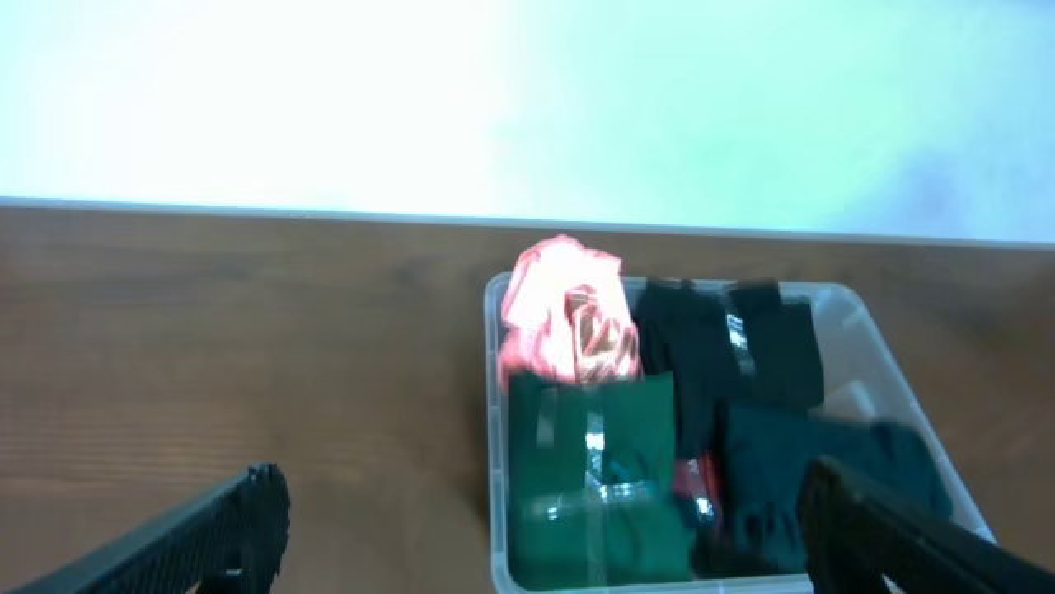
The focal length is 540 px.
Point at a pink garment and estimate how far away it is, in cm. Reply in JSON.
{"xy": [566, 312], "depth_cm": 45.6}
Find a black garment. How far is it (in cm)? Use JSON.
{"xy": [679, 314], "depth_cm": 48.5}
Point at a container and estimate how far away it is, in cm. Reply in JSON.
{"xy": [869, 395], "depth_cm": 51.0}
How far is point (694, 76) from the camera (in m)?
0.588
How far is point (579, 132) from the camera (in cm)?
63.3
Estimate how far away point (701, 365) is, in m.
0.472
